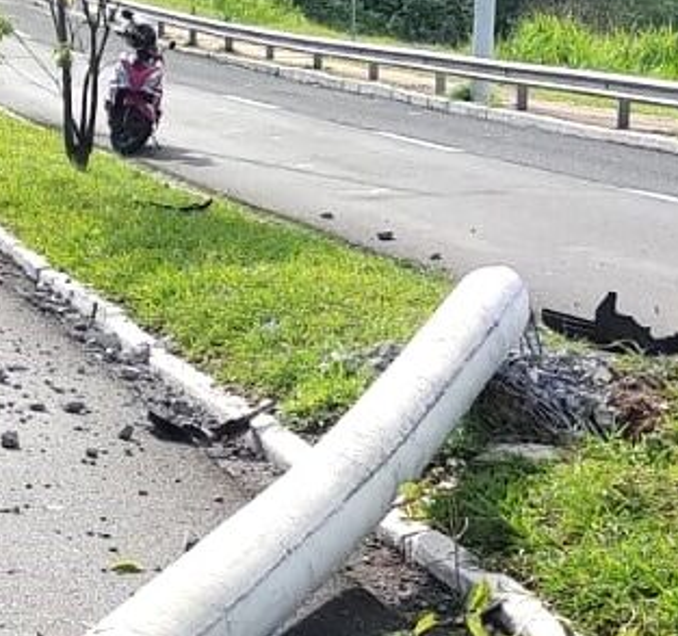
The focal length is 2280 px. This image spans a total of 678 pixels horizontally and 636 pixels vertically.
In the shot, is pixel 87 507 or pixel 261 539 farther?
pixel 87 507

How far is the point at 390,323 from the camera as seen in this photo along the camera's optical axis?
1037cm

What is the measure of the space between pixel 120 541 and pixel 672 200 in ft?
42.2

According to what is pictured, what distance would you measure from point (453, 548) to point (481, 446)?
118cm

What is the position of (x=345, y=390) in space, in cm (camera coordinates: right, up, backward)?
(3, -29, -909)

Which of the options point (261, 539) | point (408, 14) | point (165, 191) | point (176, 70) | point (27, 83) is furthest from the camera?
point (408, 14)

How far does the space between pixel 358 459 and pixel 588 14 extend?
48.8 meters

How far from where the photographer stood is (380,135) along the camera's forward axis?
2698 centimetres

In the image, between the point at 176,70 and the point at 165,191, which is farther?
the point at 176,70

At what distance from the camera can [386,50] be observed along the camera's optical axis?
126 feet

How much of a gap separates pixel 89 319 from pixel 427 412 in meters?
4.82

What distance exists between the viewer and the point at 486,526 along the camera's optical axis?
23.7ft

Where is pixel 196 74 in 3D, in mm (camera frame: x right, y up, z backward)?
(-2451, 4172, -39228)

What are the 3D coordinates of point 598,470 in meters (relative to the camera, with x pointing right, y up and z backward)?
(0.87, -0.51, -7.61)

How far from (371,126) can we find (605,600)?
2259 centimetres

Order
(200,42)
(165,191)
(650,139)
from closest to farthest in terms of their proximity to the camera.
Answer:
(165,191) → (650,139) → (200,42)

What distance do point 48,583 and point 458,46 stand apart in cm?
5909

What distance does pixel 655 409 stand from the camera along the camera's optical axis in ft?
27.8

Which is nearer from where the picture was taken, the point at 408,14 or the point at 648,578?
the point at 648,578

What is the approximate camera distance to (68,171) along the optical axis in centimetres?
1732

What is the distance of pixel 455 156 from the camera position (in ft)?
78.3

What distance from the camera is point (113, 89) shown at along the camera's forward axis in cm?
2190

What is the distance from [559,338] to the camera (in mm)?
10010
